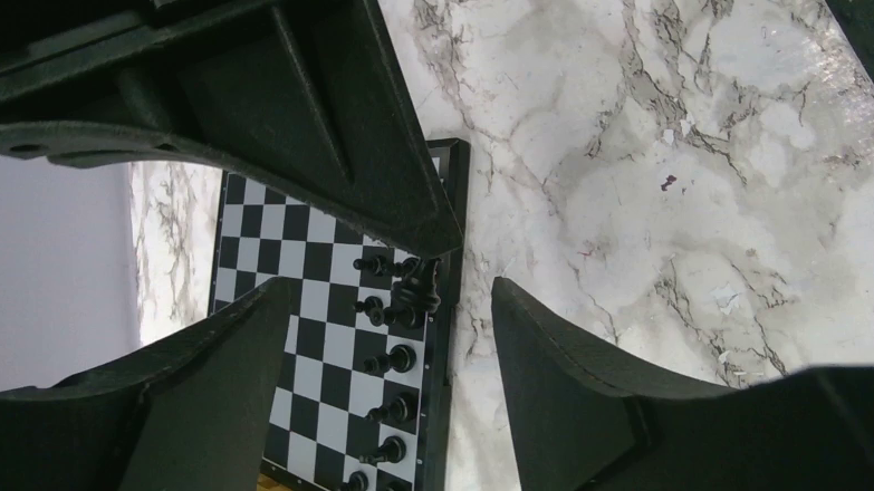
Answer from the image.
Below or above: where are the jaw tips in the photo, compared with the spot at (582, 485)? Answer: Above
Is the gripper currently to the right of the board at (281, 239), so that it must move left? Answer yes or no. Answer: Yes
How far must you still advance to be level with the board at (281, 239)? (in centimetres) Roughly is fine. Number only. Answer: 19
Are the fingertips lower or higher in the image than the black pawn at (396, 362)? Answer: Higher
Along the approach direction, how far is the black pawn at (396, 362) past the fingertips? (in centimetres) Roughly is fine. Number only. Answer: 6
